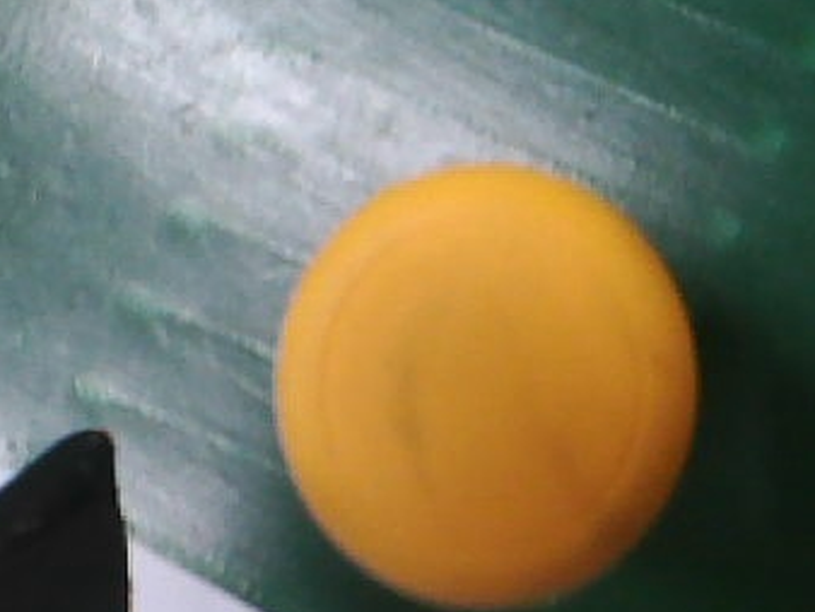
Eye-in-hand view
**Question:** Determine how far the end effector tips are from the yellow button. In cm, please.
**Answer:** 1.5

